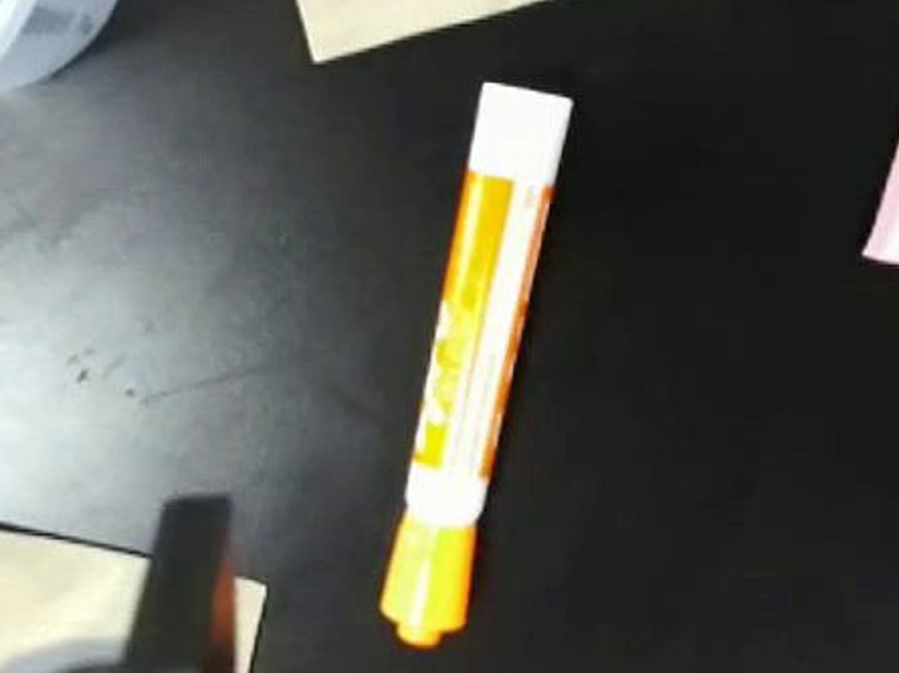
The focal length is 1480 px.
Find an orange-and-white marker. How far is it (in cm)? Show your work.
Pixel: (524, 116)
Edge pixels: (412, 645), (528, 91)
Span in pixels = sqrt((528 - 412)^2 + (645 - 91)^2) = 566 px
Physical span ≈ 12.2 cm
Depth = focal length * physical span / span in pixels = 1480 * 12.2 / 566 = 31.9 cm
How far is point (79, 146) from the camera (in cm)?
32.0
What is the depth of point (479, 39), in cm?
31.0
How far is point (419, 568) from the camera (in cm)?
32.3
